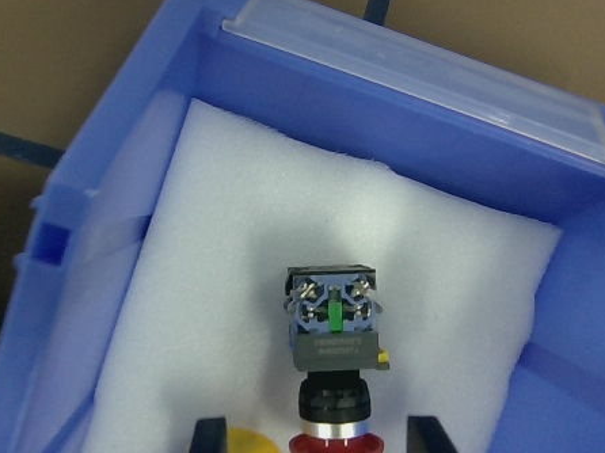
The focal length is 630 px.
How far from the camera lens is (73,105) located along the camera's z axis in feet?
0.941

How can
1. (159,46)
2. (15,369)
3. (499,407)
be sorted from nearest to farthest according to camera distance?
1. (15,369)
2. (159,46)
3. (499,407)

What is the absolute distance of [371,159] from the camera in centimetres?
27.3

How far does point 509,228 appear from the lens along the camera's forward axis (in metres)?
0.280

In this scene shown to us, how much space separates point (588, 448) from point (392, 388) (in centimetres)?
8.1

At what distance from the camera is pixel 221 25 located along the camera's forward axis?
22.4 cm

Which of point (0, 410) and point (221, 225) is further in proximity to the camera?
point (221, 225)

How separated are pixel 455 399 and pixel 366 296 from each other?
0.241ft

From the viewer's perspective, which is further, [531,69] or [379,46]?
[531,69]

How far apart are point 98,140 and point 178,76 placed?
0.059m

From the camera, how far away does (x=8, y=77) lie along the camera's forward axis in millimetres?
283

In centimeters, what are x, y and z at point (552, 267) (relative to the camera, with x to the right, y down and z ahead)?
(10.9, 1.8, 28.1)

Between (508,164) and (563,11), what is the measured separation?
10.5 centimetres

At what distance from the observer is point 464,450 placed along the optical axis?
11.22 inches

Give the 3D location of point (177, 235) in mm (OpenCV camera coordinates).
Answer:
(-53, 4, 265)

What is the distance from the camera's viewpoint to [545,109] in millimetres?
249

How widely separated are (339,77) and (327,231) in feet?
0.227

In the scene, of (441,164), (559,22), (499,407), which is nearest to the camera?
(441,164)

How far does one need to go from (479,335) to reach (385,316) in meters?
0.042

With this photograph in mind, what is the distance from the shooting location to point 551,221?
0.283 metres

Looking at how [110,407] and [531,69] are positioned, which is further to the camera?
[531,69]

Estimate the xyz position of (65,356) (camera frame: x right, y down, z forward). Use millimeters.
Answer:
(-73, 40, 191)

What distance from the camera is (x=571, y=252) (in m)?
0.272
